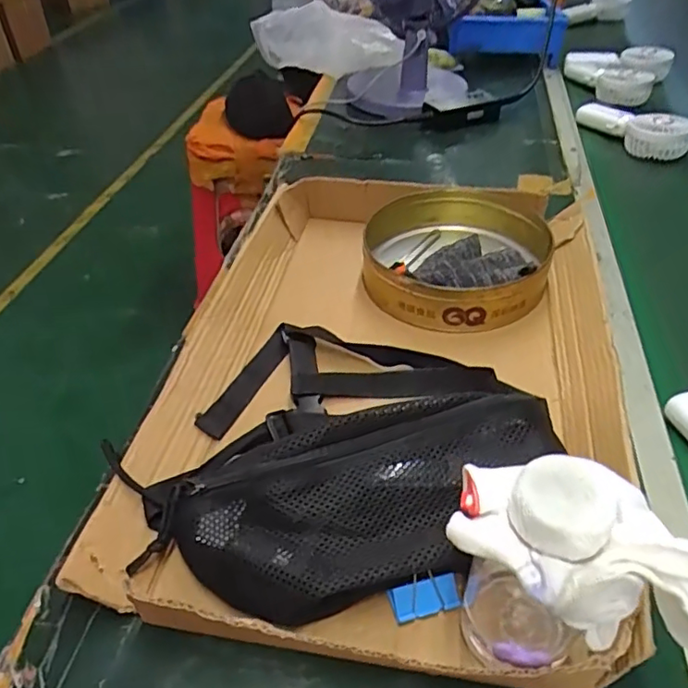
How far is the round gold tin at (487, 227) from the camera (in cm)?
59.6
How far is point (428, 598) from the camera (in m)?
0.349
